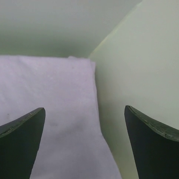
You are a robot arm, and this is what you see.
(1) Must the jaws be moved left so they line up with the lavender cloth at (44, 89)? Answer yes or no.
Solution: Yes
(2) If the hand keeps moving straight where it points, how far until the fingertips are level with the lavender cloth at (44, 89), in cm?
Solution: Around 8 centimeters
